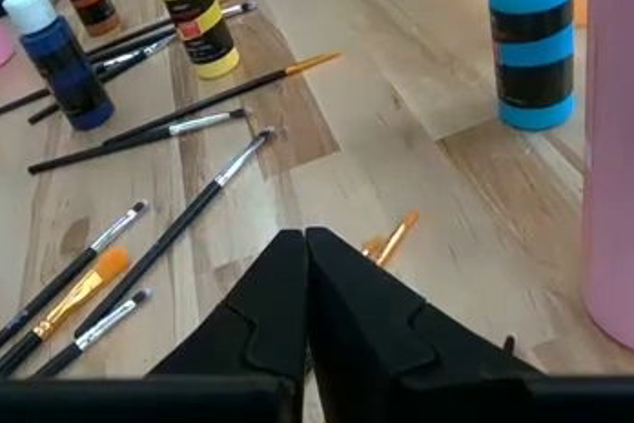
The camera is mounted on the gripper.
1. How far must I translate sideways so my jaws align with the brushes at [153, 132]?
7.8 centimeters to the left
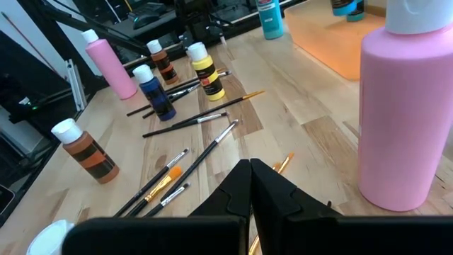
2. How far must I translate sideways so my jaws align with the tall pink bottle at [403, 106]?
8.7 centimeters to the right
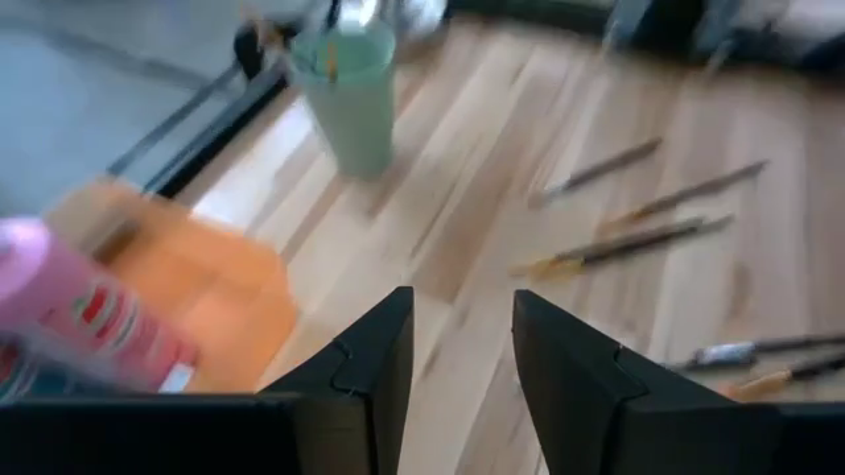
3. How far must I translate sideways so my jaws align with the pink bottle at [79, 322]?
17.7 centimeters to the left
